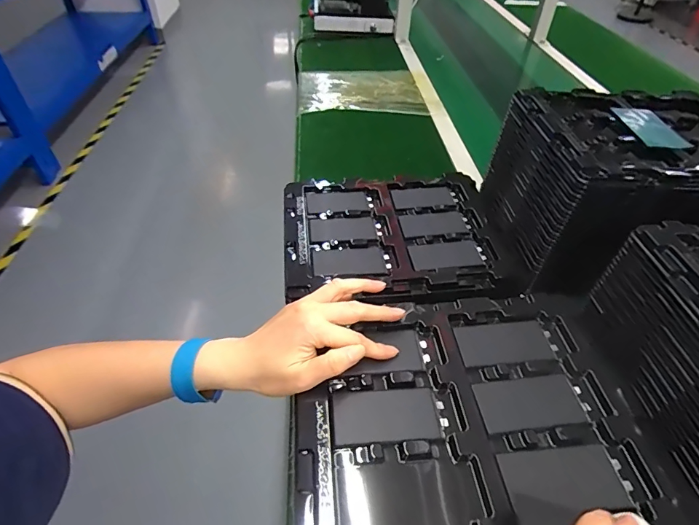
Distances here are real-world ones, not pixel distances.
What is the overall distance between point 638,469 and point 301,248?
0.372 m

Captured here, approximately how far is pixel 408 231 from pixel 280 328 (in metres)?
0.244

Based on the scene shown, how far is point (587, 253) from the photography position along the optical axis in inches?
20.95

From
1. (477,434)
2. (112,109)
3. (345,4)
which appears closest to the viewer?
(477,434)

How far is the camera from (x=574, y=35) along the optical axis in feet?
4.481

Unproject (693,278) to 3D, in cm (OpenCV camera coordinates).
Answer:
(27.3, 1.2, 32.7)

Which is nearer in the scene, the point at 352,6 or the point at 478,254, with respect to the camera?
the point at 478,254

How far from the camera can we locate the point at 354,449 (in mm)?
318

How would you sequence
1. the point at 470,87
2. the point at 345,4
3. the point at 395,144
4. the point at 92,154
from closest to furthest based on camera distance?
the point at 395,144 → the point at 345,4 → the point at 470,87 → the point at 92,154

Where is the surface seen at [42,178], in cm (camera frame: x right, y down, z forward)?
(-154.2, -42.3, 206.8)

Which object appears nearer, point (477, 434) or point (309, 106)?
point (477, 434)

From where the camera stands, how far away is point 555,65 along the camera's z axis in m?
1.320

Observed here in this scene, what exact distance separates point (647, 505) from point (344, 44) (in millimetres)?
1304

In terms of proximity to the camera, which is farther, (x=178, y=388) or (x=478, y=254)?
(x=478, y=254)

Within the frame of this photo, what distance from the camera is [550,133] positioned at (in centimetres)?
48.2

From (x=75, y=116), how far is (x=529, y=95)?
8.047ft

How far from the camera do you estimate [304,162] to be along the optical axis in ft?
2.572

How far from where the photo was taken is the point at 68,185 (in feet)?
6.868

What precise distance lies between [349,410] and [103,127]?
2658 mm

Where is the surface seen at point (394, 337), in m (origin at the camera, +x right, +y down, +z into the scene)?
(0.042, 0.069, 0.382)

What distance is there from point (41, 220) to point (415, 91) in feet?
6.601

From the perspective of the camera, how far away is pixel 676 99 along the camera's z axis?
1.847 ft

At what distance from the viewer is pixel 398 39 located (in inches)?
48.98
